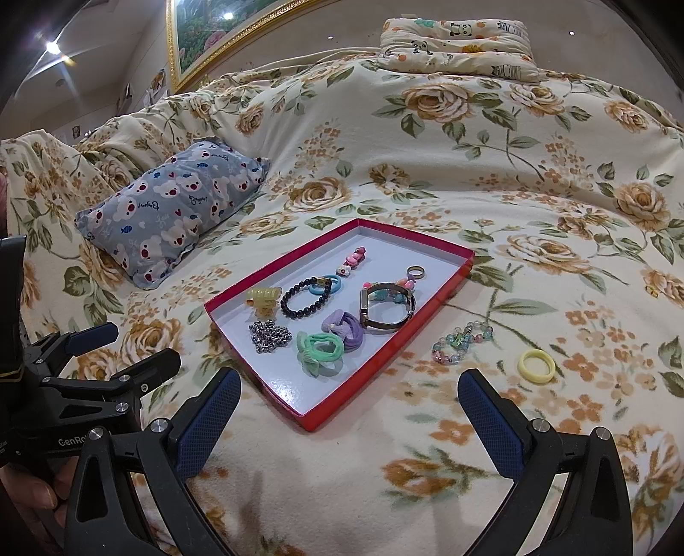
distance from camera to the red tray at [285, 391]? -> 217mm
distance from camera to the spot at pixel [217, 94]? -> 749mm
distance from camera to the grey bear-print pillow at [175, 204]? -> 536mm
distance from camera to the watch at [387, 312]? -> 284mm
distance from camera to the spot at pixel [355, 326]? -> 263mm
